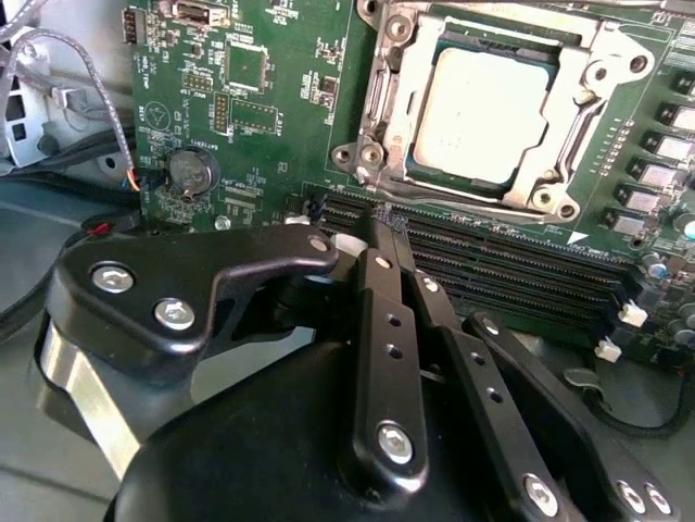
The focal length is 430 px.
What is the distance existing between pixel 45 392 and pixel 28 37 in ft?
0.587

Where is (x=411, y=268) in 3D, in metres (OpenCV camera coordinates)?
(0.019, 0.003, 0.130)

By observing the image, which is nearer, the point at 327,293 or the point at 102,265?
the point at 102,265

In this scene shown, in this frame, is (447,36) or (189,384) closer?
(189,384)

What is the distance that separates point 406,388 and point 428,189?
117mm

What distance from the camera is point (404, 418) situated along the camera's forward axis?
68 millimetres

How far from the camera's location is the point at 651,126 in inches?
6.03

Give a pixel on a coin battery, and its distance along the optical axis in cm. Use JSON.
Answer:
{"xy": [189, 171], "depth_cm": 19.2}

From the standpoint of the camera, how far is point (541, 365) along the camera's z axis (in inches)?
4.33

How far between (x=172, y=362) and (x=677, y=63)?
0.583ft

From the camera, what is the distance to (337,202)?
18.8cm

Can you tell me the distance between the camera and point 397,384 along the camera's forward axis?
0.074 m

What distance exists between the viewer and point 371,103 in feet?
0.534

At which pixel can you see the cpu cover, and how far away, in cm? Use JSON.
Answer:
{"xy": [378, 103], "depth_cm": 16.2}

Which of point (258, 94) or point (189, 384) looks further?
point (258, 94)

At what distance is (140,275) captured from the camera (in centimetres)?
7.6

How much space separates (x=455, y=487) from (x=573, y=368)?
15.3cm

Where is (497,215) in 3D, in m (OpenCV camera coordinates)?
(0.063, -0.018, 0.179)

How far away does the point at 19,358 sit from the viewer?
144mm
